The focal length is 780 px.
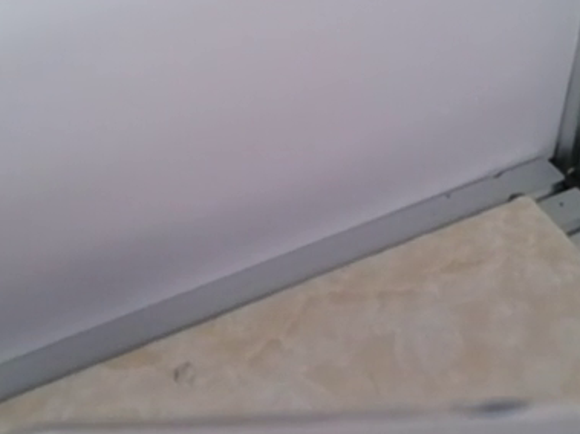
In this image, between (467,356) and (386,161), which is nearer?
(467,356)

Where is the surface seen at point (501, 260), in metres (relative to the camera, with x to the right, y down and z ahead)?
(0.102, 0.021, 0.369)

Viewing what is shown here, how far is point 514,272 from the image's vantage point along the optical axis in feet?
1.192

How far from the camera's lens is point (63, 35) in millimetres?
277

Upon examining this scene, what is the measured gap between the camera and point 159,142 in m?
0.325

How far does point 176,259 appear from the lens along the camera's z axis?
1.211 ft

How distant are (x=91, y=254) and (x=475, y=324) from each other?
0.175m

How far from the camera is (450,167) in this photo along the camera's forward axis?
0.417m

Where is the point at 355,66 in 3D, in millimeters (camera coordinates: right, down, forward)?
(29, -67, 345)

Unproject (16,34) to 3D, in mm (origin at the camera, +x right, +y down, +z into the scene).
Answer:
(-97, -65, 268)

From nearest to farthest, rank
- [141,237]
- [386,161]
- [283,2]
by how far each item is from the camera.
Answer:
[283,2] → [141,237] → [386,161]

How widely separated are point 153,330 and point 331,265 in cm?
9.1

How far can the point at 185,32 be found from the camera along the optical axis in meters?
0.298

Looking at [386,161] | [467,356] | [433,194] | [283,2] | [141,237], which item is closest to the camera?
[283,2]

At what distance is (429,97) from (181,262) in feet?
0.473

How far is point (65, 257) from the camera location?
1.111ft

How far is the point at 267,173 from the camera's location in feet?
1.187

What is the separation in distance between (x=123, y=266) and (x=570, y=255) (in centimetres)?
21.5

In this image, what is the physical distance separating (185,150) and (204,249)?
6.0 centimetres

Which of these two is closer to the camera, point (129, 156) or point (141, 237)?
point (129, 156)

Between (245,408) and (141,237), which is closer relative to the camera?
(245,408)

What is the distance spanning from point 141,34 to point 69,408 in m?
0.160

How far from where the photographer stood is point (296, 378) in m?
0.329
